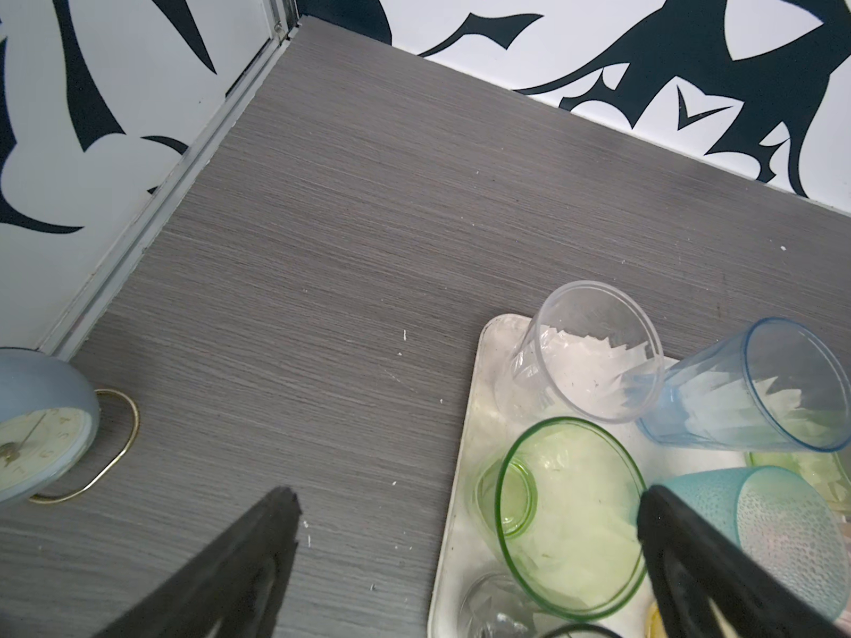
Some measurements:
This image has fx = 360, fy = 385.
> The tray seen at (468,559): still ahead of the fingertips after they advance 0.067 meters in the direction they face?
Yep.
